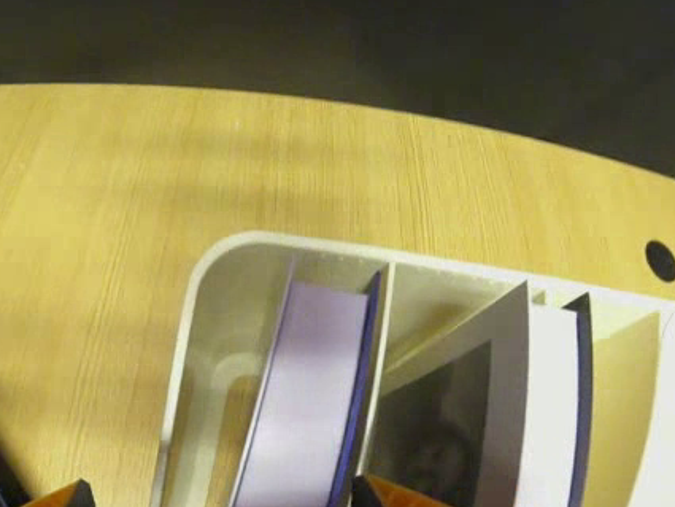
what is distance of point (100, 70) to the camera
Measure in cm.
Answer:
44.7 centimeters
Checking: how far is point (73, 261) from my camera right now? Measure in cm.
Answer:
37.7 centimeters
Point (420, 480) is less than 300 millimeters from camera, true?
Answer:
Yes
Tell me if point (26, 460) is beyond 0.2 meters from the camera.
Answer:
Yes
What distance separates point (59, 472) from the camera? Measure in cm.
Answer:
28.7 centimeters
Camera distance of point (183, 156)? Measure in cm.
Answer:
45.3 centimeters
